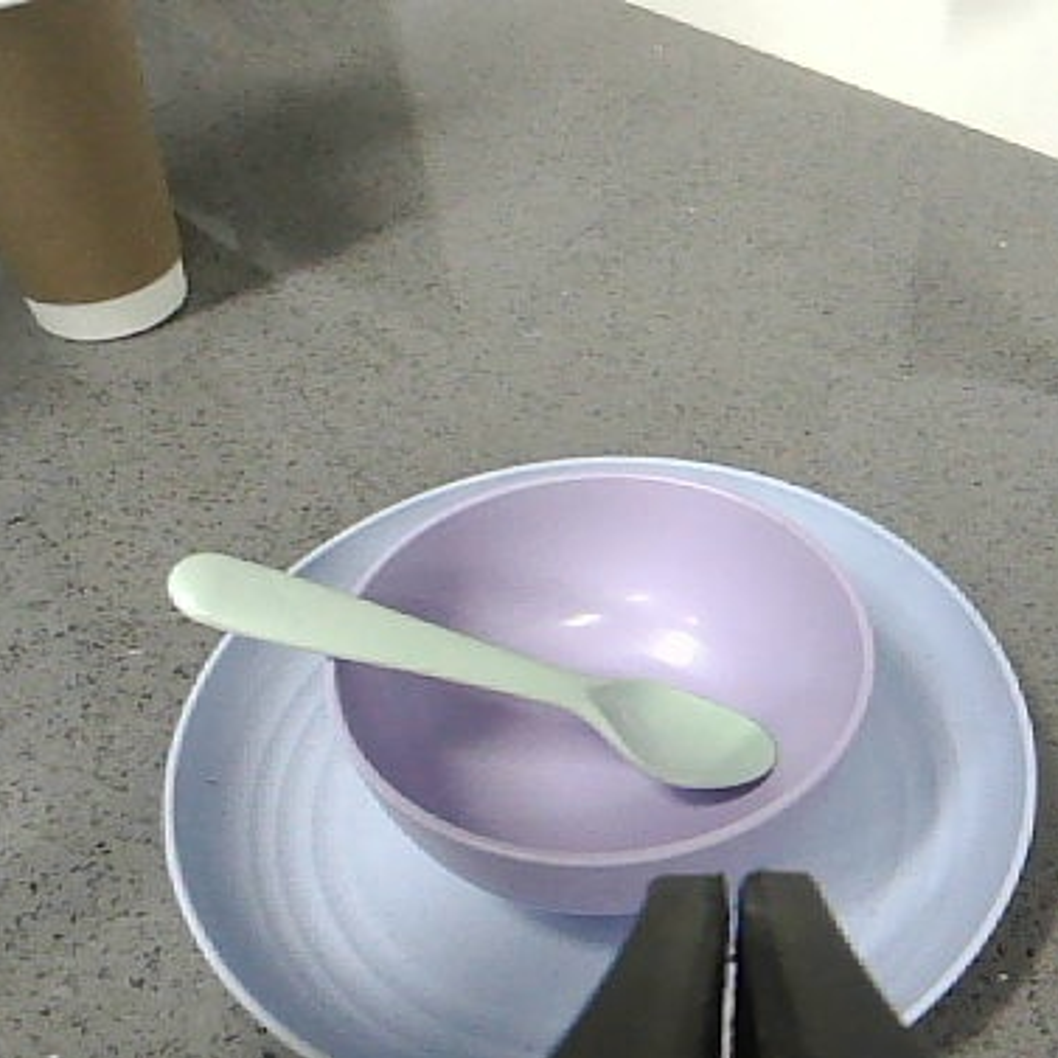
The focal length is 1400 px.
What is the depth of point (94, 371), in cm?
53.4
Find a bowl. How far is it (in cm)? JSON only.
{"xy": [677, 582], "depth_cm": 41.0}
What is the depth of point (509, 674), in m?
0.363
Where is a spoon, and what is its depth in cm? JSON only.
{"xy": [677, 736], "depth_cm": 37.8}
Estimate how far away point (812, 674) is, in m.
0.381
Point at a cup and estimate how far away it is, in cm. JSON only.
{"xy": [23, 91], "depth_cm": 47.6}
